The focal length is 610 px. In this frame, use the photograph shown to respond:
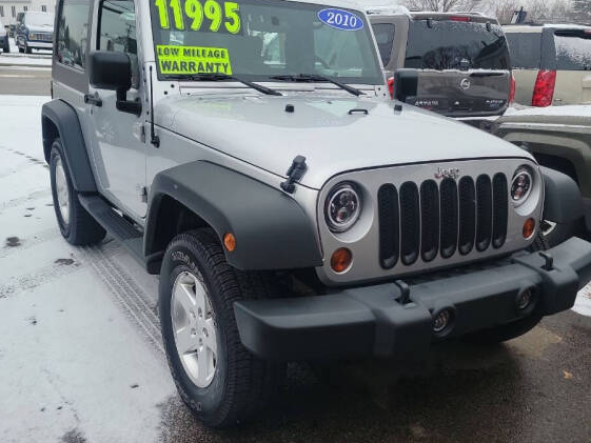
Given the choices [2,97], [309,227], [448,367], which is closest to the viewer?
[309,227]

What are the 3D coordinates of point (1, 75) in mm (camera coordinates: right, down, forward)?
(-9842, -4897, 20388)

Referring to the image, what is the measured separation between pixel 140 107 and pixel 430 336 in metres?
2.10

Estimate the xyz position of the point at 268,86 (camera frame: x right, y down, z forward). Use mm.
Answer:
(-162, -795, 3613)

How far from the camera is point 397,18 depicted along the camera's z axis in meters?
7.30

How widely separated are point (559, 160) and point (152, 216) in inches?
151

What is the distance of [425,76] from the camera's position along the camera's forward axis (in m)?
7.02

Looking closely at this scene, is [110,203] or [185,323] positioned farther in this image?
[110,203]

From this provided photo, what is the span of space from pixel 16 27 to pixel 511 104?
3801cm

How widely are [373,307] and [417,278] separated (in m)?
0.42

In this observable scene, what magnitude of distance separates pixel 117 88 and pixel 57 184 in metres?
2.16

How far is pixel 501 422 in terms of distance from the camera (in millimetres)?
2898

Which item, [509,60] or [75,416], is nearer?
[75,416]

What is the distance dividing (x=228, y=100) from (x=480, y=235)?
152cm

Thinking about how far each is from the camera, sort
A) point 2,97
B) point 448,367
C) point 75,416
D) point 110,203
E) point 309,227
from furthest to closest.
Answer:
point 2,97, point 110,203, point 448,367, point 75,416, point 309,227

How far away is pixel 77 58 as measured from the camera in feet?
15.3

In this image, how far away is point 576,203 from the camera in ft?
10.1

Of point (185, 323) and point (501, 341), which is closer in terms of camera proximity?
point (185, 323)

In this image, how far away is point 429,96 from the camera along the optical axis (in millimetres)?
7106

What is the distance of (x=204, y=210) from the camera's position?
7.74 feet

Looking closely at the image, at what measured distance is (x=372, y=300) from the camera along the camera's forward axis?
7.47 feet

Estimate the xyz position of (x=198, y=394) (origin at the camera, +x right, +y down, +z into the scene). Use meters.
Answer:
(-0.44, 0.78, 2.72)

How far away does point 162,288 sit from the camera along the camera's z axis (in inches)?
114
